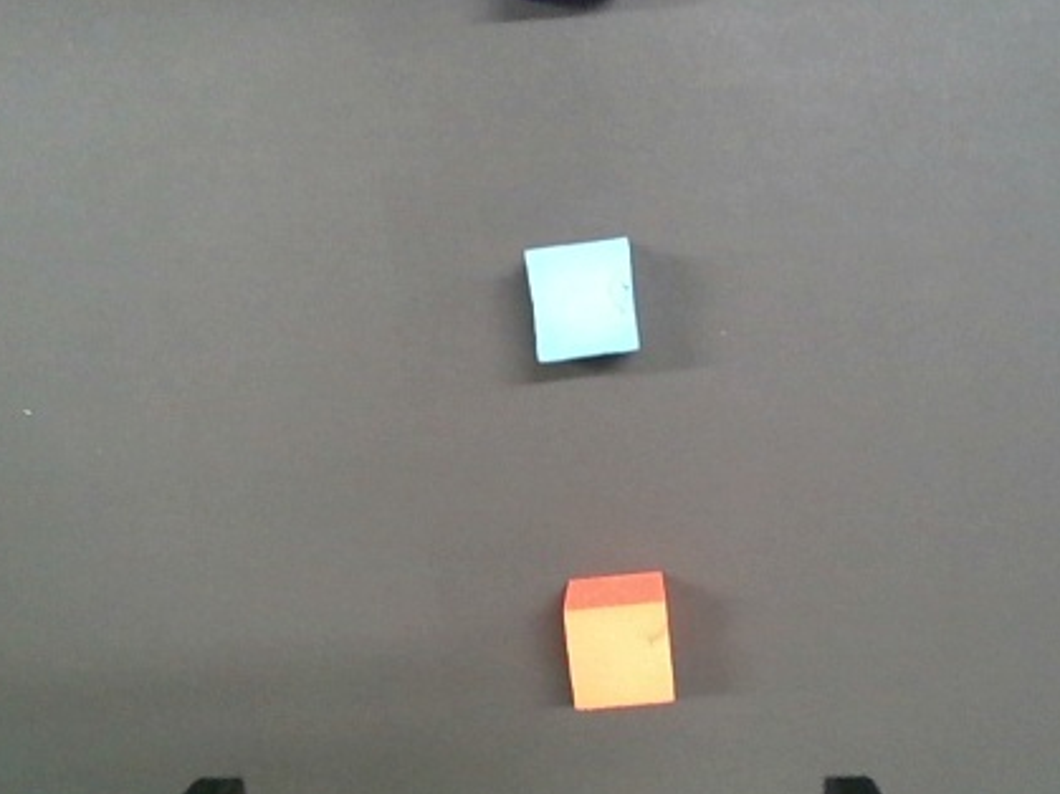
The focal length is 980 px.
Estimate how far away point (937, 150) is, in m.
0.57
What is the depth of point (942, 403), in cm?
60.0
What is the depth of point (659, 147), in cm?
58.0
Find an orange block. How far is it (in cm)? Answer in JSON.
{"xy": [616, 615], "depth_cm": 56.9}
